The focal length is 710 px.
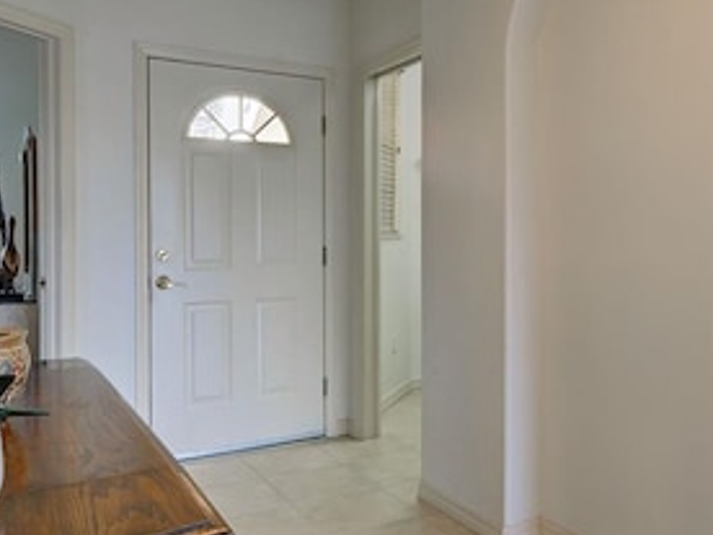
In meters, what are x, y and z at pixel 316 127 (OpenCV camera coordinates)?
(-0.19, -0.77, 4.05)

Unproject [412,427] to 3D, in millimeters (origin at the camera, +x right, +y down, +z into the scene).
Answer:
(382, 1004, 4473)

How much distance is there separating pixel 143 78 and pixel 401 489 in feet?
7.61

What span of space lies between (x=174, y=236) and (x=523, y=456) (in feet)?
6.80

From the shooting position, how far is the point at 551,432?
8.61 feet

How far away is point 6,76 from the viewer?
470 cm

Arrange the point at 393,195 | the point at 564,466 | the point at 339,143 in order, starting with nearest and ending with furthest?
1. the point at 564,466
2. the point at 339,143
3. the point at 393,195

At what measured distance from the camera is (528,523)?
8.69 ft

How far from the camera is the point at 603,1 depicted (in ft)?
7.54

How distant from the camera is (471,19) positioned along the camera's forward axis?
2756 mm

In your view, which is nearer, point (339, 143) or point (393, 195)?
point (339, 143)

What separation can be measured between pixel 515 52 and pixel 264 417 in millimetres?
2384

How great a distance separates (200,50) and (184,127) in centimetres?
40

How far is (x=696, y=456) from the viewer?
80.0 inches

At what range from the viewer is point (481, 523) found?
8.98ft

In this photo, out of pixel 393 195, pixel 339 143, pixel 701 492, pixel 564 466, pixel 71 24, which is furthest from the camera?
pixel 393 195

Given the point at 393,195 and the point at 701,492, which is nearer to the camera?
the point at 701,492

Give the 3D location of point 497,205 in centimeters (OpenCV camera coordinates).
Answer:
(54, -23, 263)

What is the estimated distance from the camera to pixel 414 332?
18.5 ft

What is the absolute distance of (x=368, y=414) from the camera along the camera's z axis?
4.13 meters

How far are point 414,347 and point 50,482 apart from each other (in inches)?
181

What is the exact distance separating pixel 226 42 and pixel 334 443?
222cm

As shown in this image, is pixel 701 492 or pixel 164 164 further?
pixel 164 164
